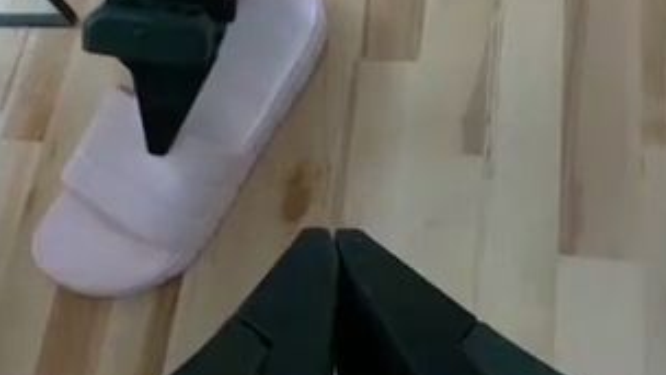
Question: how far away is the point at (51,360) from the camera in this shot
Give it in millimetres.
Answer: Close to 445mm.

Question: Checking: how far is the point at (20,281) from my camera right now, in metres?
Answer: I'd say 0.467m.

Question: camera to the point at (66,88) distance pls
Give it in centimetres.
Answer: Maybe 51.4cm.

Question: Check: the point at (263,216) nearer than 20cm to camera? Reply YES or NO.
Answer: NO

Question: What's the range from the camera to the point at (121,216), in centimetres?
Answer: Approximately 42.2cm.

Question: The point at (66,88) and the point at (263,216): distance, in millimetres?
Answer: 190mm

